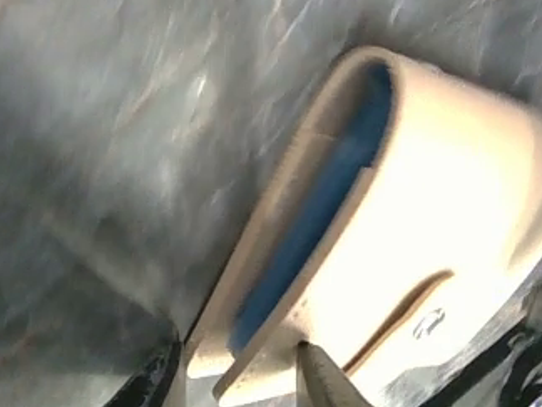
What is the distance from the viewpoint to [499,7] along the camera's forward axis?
0.157 meters

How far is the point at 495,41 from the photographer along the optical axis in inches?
6.49

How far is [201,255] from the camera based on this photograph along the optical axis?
0.135m

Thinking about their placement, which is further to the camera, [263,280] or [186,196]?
[263,280]

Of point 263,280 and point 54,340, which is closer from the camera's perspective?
point 54,340

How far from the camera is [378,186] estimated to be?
5.12 inches

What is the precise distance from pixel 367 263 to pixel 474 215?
0.032 metres

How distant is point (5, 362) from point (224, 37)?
0.204 ft

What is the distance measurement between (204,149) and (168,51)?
0.070 feet

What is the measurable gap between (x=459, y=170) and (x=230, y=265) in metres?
0.049

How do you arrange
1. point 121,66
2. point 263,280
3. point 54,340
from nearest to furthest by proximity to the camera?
point 121,66
point 54,340
point 263,280

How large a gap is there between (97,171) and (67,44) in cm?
2.1

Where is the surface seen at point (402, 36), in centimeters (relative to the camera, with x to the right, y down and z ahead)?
(2.4, -3.1, 13.9)

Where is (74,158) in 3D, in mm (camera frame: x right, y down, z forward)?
(-28, -6, 102)

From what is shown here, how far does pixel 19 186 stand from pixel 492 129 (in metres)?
0.097

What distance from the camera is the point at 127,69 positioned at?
10.0 centimetres

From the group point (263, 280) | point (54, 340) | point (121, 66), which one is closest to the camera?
point (121, 66)

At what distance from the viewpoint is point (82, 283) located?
11.7 cm

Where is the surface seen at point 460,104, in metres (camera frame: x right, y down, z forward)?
(0.036, -0.019, 0.141)

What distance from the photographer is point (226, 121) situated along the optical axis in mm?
120

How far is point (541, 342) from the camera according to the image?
14.70 inches

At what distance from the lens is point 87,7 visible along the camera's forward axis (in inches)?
3.55
